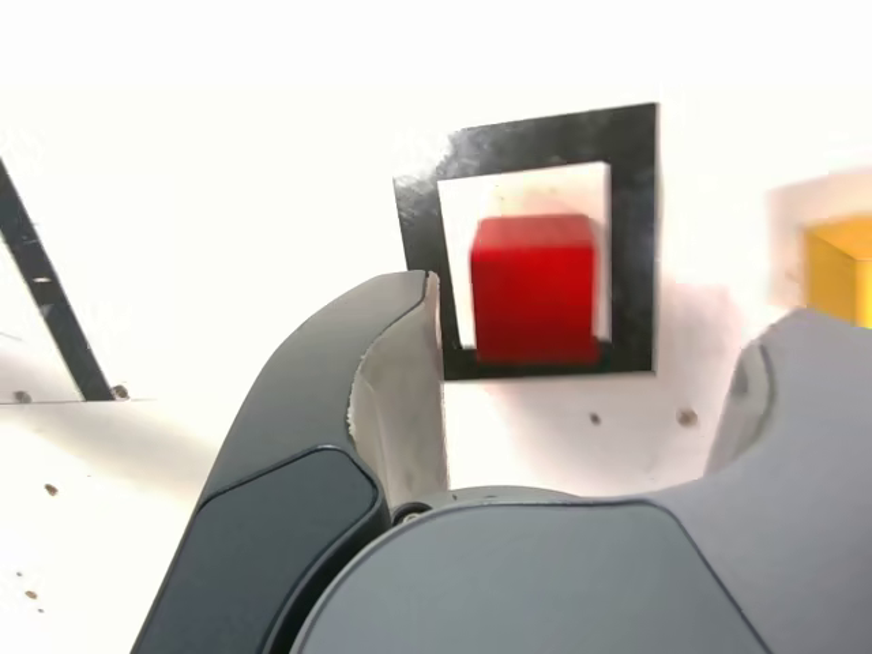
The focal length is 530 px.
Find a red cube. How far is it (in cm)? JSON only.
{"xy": [532, 262], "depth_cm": 17.0}
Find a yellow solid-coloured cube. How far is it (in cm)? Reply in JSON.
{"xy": [837, 245], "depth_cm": 16.9}
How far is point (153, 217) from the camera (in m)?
0.229
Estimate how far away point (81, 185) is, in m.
0.229
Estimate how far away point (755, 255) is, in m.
0.194
